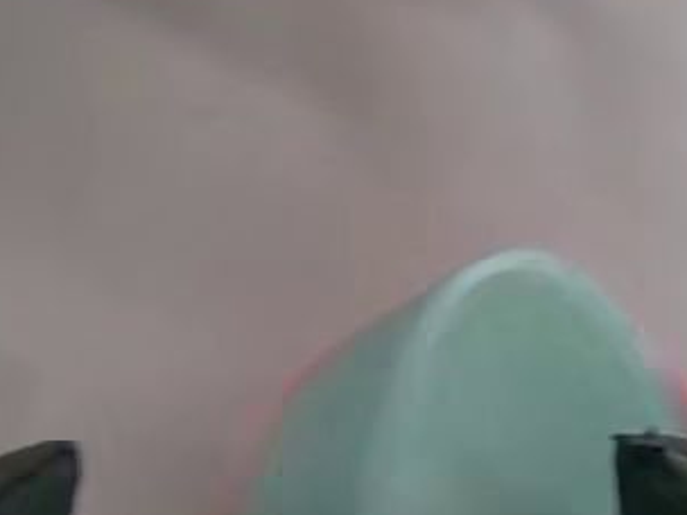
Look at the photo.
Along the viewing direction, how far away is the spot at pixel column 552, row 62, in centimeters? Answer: 29.2 centimeters
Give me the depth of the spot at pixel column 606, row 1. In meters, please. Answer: 0.315 meters
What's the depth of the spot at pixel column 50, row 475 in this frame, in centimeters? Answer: 8.8 centimeters
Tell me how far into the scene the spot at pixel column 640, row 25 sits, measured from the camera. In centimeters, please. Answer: 31.8 centimeters
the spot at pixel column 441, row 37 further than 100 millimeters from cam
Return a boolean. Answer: true
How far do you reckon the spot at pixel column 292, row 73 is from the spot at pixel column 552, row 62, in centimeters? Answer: 9.3 centimeters
